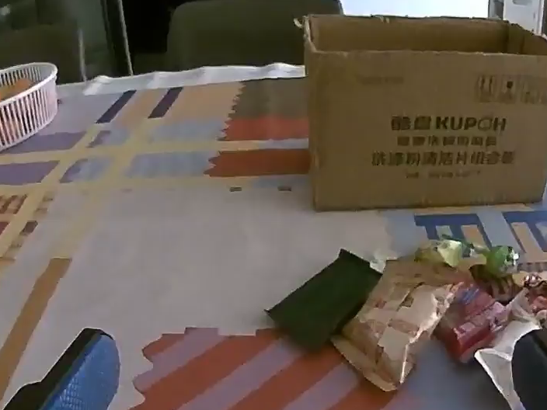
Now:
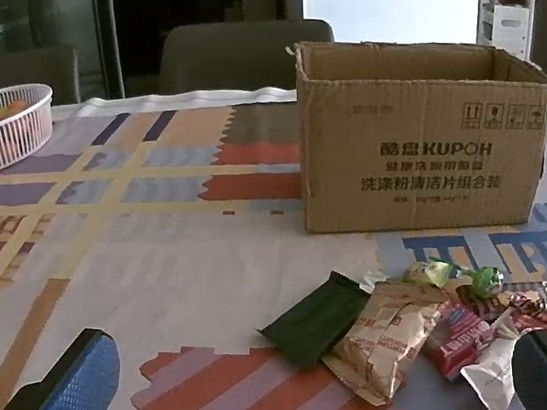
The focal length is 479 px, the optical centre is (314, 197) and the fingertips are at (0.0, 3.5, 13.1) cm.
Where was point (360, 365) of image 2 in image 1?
[370, 347]
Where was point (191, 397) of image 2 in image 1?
[194, 380]
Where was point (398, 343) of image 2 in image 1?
[410, 325]
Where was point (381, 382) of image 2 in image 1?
[391, 365]
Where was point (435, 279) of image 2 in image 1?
[448, 258]
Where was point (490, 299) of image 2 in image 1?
[505, 279]
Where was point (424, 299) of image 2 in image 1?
[437, 279]
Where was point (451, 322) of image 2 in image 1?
[464, 303]
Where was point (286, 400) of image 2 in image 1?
[292, 383]
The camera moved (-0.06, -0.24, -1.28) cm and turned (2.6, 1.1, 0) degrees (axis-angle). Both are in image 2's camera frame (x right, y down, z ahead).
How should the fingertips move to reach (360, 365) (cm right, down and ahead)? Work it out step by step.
Match in image 1: (370, 347)
Lens distortion: small
Without the rotation = (370, 347) rotated by (-2.6, -1.1, 0) degrees = (361, 371)
Disparity in y = 371 − 365 = 6 px, too small to triangulate
Depth by eye ≈ 28.8 cm
Right of the camera ≈ 2.9 cm
Down from the camera ≈ 10.6 cm
Offset = (right, down, depth) − fingertips = (2.9, 10.6, 28.8) − (0.0, 3.5, 13.1) = (2.9, 7.1, 15.7) cm
Is that point where the fingertips would close? no
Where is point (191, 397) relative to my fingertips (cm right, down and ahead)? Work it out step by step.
Match in image 1: (194, 380)
Lens distortion: too large to triangulate
Depth by eye ≈ 28.4 cm
Right of the camera ≈ -8.0 cm
Down from the camera ≈ 13.0 cm
Offset = (right, down, depth) − fingertips = (-8.0, 13.0, 28.4) − (0.0, 3.5, 13.1) = (-8.0, 9.5, 15.3) cm
Is that point where the fingertips would close? no
